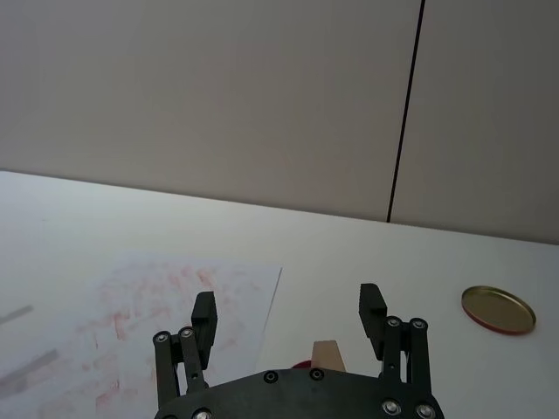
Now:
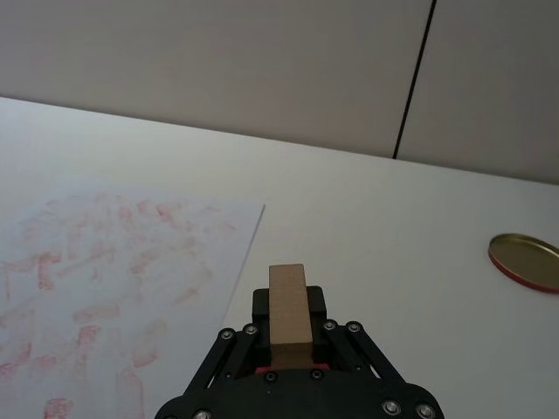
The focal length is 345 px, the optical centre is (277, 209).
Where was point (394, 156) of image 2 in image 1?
[388, 220]
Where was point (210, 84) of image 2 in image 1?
[234, 167]
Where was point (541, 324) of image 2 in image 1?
[500, 360]
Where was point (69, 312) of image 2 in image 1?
[142, 357]
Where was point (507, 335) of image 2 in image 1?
[472, 369]
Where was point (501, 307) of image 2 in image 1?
[470, 347]
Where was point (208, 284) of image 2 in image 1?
[241, 333]
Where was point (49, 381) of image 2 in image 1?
[135, 406]
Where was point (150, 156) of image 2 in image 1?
[188, 228]
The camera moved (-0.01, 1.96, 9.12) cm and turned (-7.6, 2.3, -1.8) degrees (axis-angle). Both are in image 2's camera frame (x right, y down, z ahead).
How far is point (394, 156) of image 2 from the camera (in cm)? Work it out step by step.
Same point in image 1: (388, 220)
Lens distortion: small
Without the rotation = (388, 220) rotated by (7.6, -2.3, 1.8) degrees = (374, 178)
Parallax in y = 178 − 156 = 22 px
Pixels from centre = 178 − 209 = -31 px
Depth = (focal length × move down − pixels from centre × move ahead) / parallax = (345 × 1.96 − (-31) × 9.12) / 22 = (676.2 − (-282.72)) / 22 = 958.92 / 22 = 43.6 cm
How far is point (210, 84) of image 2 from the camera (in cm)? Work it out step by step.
Same point in image 1: (234, 167)
Lens distortion: small
Without the rotation = (234, 167) rotated by (7.6, -2.3, 1.8) degrees = (221, 118)
Parallax in y = 118 − 84 = 34 px
Pixels from centre = 118 − 209 = -91 px
Depth = (focal length × move down − pixels from centre × move ahead) / parallax = (345 × 1.96 − (-91) × 9.12) / 34 = (676.2 − (-829.92)) / 34 = 1506.12 / 34 = 44.3 cm
